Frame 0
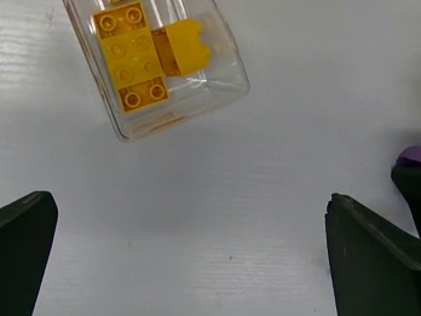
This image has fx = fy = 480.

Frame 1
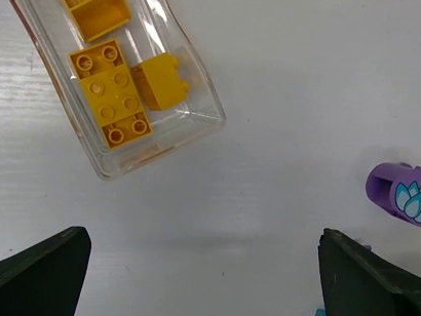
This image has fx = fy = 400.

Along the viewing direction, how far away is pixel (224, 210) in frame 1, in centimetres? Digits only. 31.6
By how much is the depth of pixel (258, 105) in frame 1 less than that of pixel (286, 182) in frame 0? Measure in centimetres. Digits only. 5.1
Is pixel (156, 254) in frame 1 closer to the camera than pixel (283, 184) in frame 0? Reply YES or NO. YES
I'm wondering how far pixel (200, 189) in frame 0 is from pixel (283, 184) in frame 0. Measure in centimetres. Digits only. 6.6
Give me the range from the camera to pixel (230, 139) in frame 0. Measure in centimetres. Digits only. 34.2
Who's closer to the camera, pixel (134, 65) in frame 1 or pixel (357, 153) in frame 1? pixel (134, 65) in frame 1
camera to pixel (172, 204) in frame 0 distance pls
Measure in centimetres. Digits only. 33.8
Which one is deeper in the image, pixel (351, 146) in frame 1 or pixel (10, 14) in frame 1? pixel (351, 146) in frame 1
